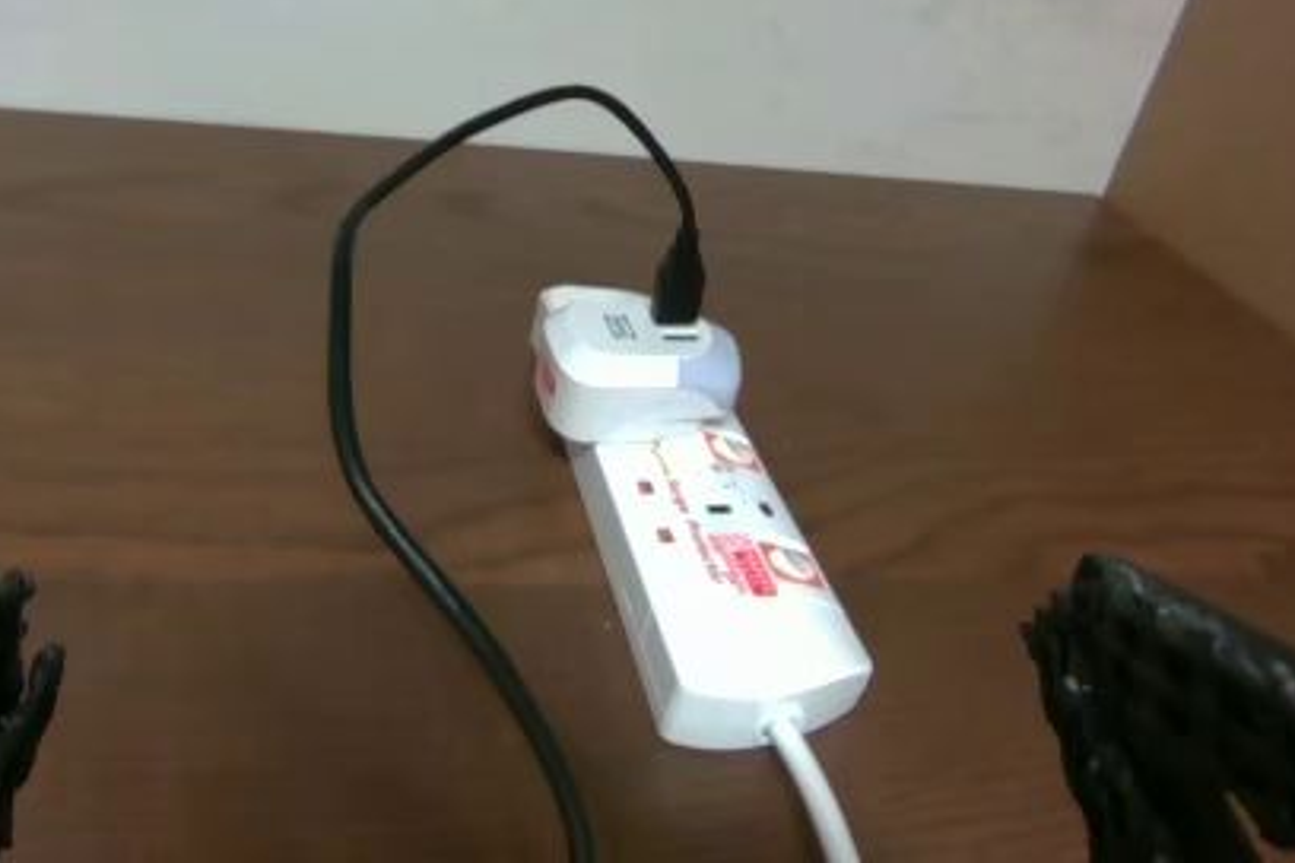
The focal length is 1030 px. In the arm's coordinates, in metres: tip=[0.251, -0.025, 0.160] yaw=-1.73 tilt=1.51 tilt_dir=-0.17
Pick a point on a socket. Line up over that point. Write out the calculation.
Socket: pixel (731, 563)
Where the gripper would land: below the picture
Gap right in the picture ~ 0.084 m
Gap up in the picture ~ 0.169 m
Picture right, in the arm's axes = (cos(yaw), sin(yaw)) = (cos(-1.73), sin(-1.73)) = (-0.159, -0.987)
Picture up, in the arm's axes = (-sin(yaw), cos(yaw)) = (0.987, -0.159)
Move = gap right * picture right + gap up * picture up = 0.084 * (-0.159, -0.987) + 0.169 * (0.987, -0.159) = (0.153, -0.110) m
Goal = tip + move = (0.251, -0.025) + (0.153, -0.110) = (0.404, -0.135) m
Length of the move = sqrt(0.153**2 + (-0.110)**2) = 0.188 m
Lined up to begin with (within 0.02 m)? 0.188 >= 0.02, so no
